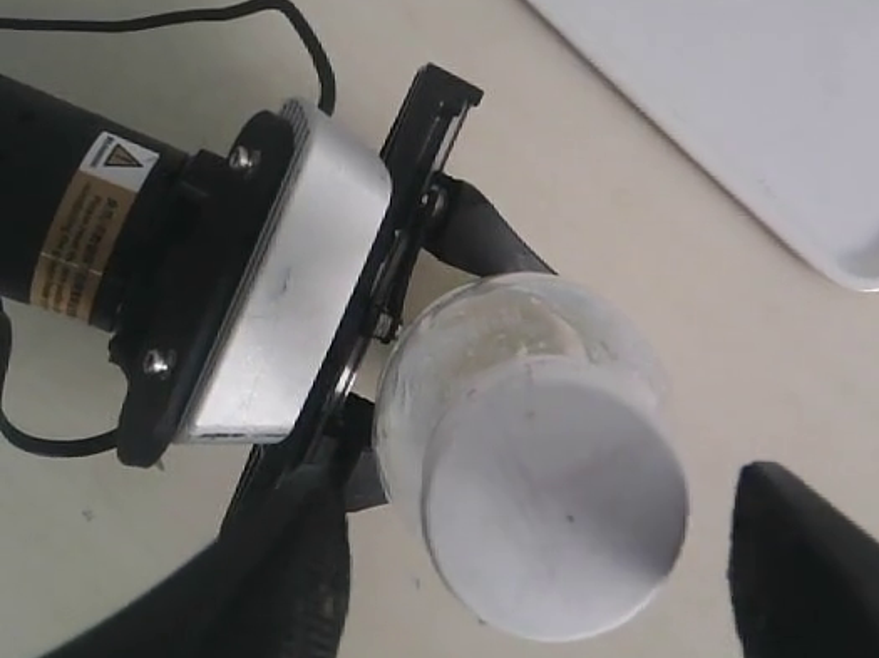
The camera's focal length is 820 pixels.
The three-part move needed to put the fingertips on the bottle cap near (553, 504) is 0.2cm to the right, 0.0cm up and 0.6cm forward.
